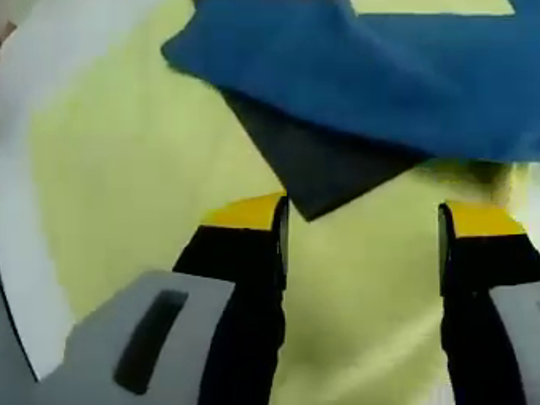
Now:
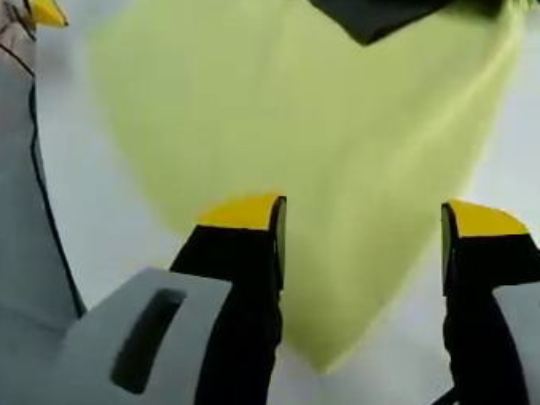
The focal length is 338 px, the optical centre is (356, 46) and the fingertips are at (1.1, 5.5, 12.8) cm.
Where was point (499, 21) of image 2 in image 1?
[496, 193]
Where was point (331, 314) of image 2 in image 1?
out of view
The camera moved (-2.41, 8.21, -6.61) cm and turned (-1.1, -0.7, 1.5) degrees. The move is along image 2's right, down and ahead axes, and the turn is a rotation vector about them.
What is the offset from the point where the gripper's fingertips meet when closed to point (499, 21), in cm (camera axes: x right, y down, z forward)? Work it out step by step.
In image 1: (496, 193)
Lens distortion: too large to triangulate
Depth ≈ 19.9 cm
Right of the camera ≈ 9.0 cm
Down from the camera ≈ -1.6 cm
From the fingertips = (right, down, depth) − fingertips = (9.0, -1.6, 19.9) − (1.1, 5.5, 12.8) = (7.9, -7.1, 7.1) cm
Between the fingers? no
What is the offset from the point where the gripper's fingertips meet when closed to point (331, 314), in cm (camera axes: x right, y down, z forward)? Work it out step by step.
In image 1: out of view, so can't triangulate
Depth ≈ 10.5 cm
Right of the camera ≈ -1.0 cm
Down from the camera ≈ 10.9 cm
From the fingertips = (right, down, depth) − fingertips = (-1.0, 10.9, 10.5) − (1.1, 5.5, 12.8) = (-2.1, 5.4, -2.3) cm
Between the fingers? no
